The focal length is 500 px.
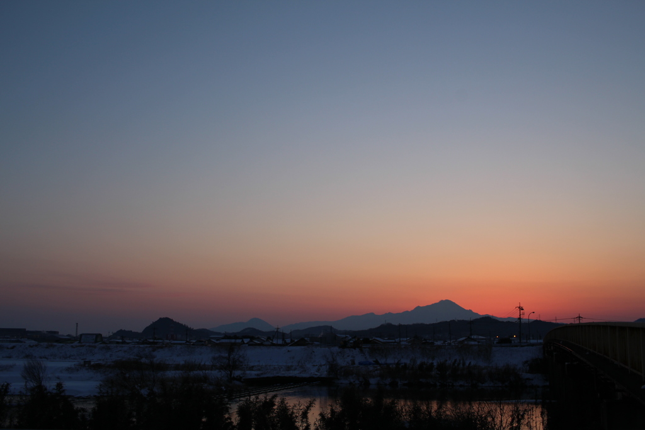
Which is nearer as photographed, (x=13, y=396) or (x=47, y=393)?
(x=47, y=393)

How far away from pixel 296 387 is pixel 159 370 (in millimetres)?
17896

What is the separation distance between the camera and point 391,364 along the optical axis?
7931 cm

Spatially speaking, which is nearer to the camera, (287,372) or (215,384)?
(215,384)

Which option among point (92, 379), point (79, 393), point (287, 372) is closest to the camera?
point (79, 393)

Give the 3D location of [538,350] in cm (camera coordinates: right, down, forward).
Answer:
(3387, 2120, 7875)

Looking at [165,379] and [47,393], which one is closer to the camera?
[47,393]

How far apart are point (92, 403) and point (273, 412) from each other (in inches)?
1123

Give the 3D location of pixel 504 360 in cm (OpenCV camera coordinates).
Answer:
(2841, 2274, 7862)

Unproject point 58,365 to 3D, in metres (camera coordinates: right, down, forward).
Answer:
(-39.01, 22.28, 74.44)

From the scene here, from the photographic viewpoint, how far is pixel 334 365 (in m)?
70.5

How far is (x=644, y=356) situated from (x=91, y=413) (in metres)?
20.7

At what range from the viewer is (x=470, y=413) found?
24.8 m

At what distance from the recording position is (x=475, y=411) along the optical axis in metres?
32.6

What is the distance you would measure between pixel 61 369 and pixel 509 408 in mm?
57615

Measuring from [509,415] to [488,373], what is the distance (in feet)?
137

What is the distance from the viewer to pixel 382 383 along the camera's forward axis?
62.4 m

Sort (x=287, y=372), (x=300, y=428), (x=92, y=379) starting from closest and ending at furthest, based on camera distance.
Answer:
(x=300, y=428)
(x=92, y=379)
(x=287, y=372)

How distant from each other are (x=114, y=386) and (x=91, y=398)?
8.35m

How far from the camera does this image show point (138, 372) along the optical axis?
5531 centimetres

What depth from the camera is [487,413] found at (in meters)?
24.3

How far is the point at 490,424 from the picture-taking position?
22922mm

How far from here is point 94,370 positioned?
219ft
